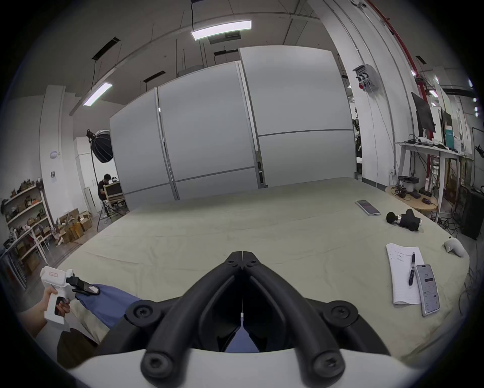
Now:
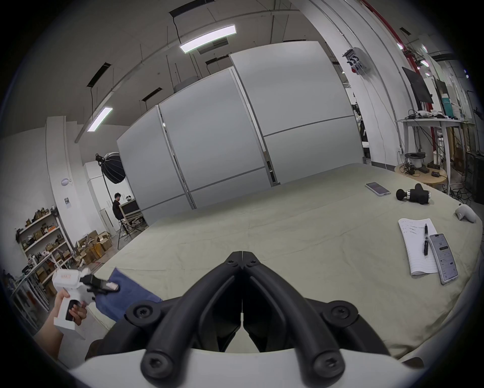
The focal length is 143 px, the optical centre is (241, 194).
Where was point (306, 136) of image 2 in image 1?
[301, 143]
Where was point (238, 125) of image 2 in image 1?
[234, 120]
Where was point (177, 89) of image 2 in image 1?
[180, 74]
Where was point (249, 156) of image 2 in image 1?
[241, 154]
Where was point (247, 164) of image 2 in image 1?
[237, 162]
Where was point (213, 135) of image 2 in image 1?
[207, 127]
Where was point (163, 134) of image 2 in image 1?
[157, 119]
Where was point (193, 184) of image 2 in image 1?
[180, 174]
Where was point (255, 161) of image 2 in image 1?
[246, 160]
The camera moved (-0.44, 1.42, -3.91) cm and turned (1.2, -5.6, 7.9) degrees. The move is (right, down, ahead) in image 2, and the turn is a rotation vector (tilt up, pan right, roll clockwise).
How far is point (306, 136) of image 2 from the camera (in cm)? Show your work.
Same point in image 1: (301, 143)
Lens distortion: too large to triangulate
Depth by eye ~ 134.8 cm
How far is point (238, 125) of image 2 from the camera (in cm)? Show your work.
Same point in image 1: (234, 120)
Lens distortion: too large to triangulate
Depth by eye ~ 140.6 cm
